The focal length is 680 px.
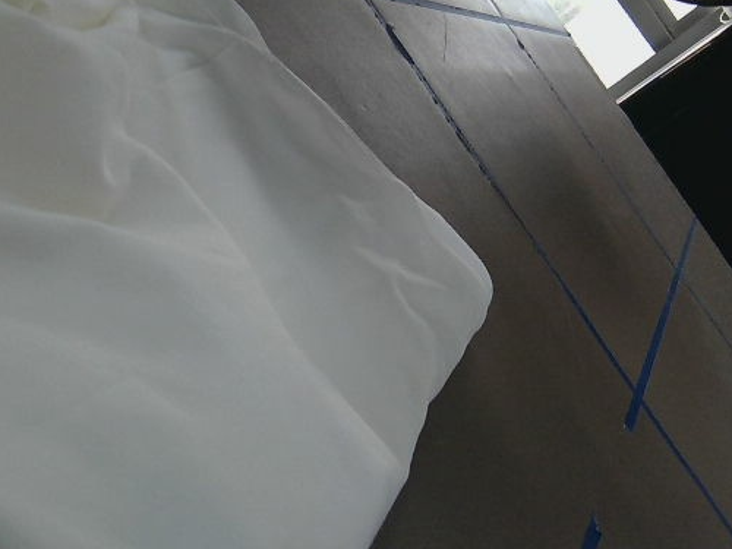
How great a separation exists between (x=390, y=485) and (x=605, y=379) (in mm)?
279

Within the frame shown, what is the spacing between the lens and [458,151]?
49.8 cm

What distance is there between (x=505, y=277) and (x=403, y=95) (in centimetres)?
14.4

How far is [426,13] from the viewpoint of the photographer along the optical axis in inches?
24.07

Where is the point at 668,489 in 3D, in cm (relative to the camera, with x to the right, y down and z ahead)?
(20.8, 14.8, 46.5)

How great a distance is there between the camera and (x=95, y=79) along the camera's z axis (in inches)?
9.97

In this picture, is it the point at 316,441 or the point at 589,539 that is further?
the point at 589,539

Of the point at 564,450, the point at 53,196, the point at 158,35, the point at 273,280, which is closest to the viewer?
the point at 53,196

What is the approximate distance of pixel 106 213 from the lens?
0.742 feet

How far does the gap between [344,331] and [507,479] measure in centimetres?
11.5

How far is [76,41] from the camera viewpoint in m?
0.256

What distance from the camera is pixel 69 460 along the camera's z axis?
6.86 inches

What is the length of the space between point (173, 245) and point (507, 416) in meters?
0.202

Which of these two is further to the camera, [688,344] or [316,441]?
[688,344]

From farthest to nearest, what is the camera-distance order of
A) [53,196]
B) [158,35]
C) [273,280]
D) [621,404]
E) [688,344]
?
[688,344] → [621,404] → [158,35] → [273,280] → [53,196]

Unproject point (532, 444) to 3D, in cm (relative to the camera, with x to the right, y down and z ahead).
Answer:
(8.8, 9.0, 36.0)

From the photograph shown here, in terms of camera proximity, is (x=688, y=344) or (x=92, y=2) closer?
(x=92, y=2)

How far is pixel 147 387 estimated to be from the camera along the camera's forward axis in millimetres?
203

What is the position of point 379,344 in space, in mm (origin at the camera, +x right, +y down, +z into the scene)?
(6, 31, 301)

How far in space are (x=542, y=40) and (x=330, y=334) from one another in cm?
77.9

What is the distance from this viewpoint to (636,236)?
2.506 ft

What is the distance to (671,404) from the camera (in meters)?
0.557

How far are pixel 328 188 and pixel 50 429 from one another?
0.624 feet
